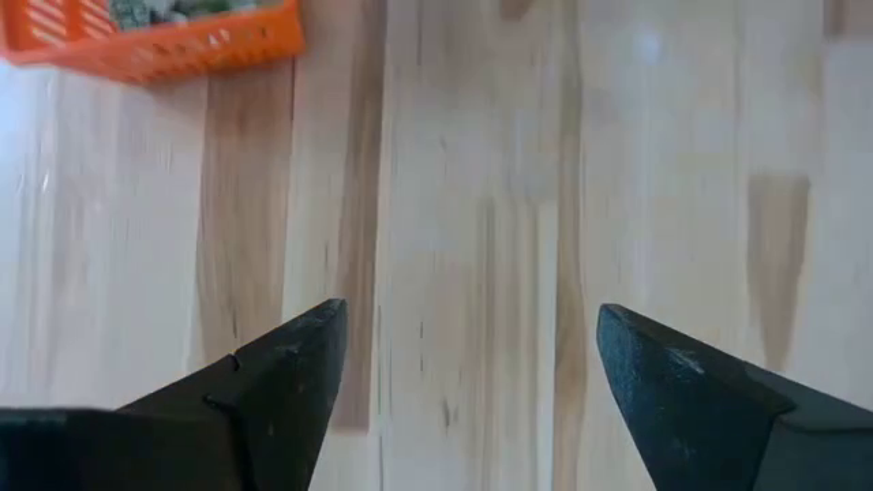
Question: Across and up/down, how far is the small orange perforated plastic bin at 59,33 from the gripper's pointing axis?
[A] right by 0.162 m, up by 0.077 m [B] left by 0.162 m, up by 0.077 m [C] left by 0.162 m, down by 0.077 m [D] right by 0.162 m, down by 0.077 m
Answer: [B]

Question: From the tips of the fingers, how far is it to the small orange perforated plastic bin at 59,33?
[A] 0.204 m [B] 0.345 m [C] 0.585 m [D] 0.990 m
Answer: [A]

